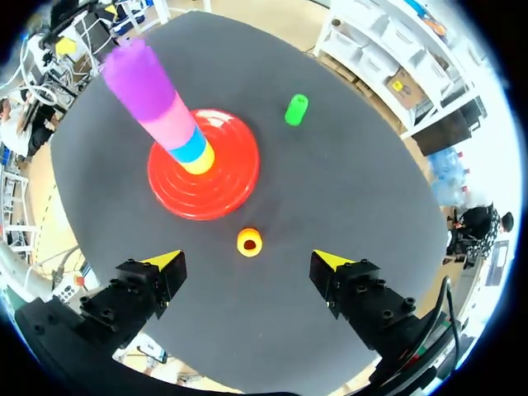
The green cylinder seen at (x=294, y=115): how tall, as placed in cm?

5.0 cm

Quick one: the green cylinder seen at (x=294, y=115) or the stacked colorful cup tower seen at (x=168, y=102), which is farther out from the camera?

the green cylinder

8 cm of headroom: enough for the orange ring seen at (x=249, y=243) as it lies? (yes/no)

yes

